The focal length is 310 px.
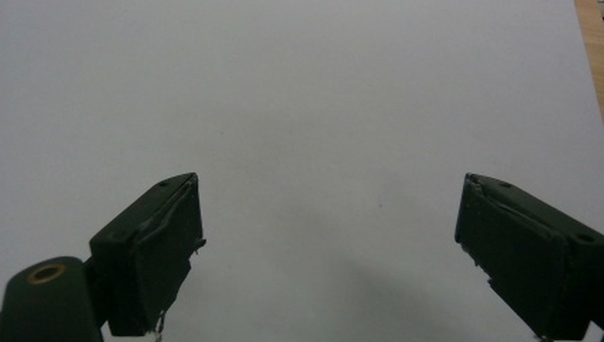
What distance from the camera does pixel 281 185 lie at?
0.155 metres

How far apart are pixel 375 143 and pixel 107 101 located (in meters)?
0.155

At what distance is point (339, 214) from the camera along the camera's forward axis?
0.488 ft

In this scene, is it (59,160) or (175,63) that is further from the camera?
(175,63)

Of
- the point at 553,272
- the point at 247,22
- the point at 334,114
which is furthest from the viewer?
the point at 247,22

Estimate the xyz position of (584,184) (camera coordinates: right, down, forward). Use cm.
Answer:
(15.4, 0.8, 16.7)

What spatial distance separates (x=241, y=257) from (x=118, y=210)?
6.2 cm

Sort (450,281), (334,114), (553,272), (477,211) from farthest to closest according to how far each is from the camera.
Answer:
(334,114), (450,281), (477,211), (553,272)

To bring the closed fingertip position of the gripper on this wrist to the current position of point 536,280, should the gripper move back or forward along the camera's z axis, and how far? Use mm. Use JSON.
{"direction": "back", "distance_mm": 47}

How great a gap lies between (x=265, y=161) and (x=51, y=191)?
0.335 feet

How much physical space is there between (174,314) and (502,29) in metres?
0.289

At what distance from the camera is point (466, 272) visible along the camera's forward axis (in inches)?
5.43

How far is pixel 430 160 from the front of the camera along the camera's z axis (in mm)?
169

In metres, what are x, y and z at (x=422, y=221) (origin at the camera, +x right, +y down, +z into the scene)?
(0.058, 0.025, 0.149)

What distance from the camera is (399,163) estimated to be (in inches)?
6.55

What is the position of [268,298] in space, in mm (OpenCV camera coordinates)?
(-14, 52, 127)

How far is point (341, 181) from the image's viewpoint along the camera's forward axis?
158mm

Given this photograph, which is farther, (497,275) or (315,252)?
(315,252)

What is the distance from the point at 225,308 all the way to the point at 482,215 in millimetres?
99

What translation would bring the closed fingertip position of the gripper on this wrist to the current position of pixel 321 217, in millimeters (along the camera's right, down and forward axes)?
(1, 16, 35)

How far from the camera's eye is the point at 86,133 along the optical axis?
16.5 cm

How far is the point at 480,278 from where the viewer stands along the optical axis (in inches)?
5.38

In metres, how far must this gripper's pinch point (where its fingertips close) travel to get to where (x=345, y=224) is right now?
0.041

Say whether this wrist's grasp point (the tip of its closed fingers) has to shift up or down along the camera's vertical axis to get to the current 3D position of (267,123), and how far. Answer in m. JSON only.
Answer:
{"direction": "up", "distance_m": 0.033}

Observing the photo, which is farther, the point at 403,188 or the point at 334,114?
the point at 334,114

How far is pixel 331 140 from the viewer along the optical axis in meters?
0.172

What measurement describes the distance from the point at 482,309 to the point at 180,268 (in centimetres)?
12.4
